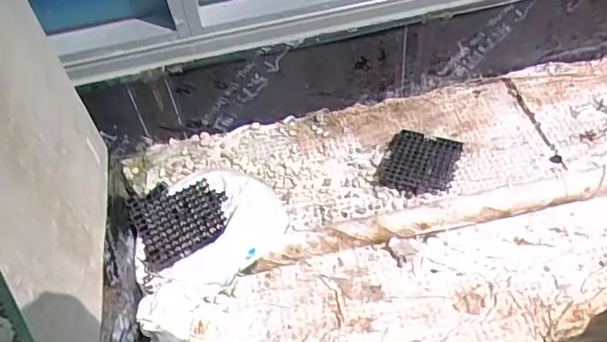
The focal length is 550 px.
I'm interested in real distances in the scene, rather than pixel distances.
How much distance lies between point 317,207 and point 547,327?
2.462ft

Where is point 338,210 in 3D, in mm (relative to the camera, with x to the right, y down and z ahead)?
(112, 127, 1776)

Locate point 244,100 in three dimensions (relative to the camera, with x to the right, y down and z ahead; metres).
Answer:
(-0.200, -0.240, 1.866)

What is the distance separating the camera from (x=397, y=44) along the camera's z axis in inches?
70.88

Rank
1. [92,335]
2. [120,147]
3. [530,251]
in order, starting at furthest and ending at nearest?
[120,147]
[530,251]
[92,335]

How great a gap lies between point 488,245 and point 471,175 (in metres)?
0.273

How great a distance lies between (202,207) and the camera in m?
1.626

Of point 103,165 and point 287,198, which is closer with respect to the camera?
point 103,165

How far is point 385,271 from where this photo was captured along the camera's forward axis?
63.33 inches

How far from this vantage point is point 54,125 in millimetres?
1167

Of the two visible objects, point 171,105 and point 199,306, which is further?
point 171,105

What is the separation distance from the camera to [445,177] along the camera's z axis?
181.7cm

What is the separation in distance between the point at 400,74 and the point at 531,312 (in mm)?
912

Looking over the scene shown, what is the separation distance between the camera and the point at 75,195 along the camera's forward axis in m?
1.242

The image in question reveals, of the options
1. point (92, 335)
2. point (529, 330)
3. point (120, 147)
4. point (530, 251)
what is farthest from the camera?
point (120, 147)

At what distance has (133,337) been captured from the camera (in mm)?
1443

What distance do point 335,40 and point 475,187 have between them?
66.4 cm

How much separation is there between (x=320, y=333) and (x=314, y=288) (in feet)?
0.444

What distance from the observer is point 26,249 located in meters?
0.964

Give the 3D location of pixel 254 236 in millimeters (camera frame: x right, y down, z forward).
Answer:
(-143, 193, 1612)

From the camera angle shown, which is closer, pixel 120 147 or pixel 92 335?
pixel 92 335

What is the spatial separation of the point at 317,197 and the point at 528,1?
98.7cm

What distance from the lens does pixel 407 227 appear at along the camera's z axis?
5.585ft
